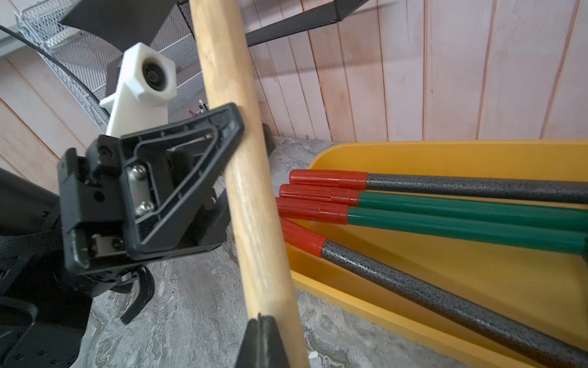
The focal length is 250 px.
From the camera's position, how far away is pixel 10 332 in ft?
0.45

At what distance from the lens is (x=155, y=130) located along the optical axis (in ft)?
0.41

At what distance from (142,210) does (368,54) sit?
1.613ft

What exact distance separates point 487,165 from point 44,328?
18.97 inches

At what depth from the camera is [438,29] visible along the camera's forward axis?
40.8cm

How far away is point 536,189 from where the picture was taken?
0.995ft

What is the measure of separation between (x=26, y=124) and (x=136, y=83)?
50.1 centimetres

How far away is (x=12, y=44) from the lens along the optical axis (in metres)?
0.39

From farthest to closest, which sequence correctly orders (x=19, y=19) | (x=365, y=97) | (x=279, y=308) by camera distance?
(x=365, y=97) → (x=19, y=19) → (x=279, y=308)

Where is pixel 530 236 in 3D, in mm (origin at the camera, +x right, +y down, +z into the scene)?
(237, 51, 285)

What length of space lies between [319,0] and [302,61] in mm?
123

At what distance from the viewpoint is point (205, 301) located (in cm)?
39.1

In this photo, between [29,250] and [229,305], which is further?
[229,305]

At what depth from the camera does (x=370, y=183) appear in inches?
13.97

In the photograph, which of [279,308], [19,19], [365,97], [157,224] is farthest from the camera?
[365,97]

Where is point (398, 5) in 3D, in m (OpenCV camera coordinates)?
(0.160, -0.260, 0.421)

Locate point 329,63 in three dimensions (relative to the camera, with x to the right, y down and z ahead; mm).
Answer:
(71, -242, 557)

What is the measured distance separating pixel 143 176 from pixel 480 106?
0.49 m

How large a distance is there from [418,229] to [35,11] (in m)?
0.60

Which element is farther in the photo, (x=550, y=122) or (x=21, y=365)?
(x=550, y=122)

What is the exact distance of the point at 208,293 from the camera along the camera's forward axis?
40.1 centimetres

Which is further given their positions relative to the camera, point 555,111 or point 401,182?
point 555,111

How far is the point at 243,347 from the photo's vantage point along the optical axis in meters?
0.07
